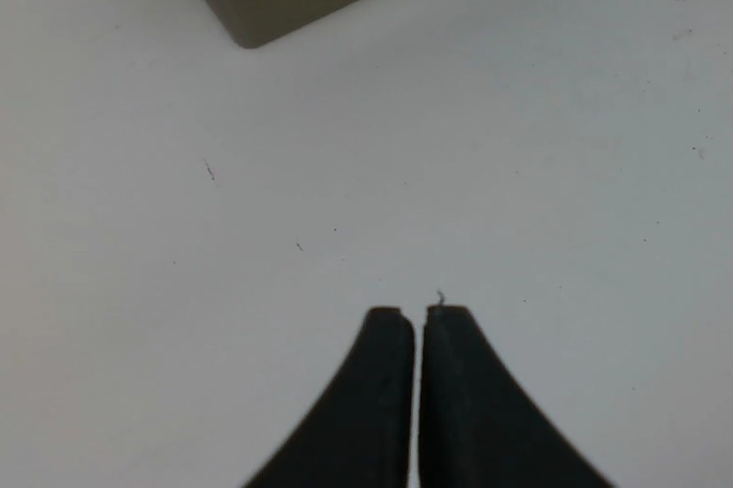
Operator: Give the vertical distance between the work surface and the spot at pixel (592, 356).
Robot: 0.0 in
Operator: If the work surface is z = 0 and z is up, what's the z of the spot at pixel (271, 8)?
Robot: 1.3 in
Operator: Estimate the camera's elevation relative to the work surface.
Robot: 13.6 in
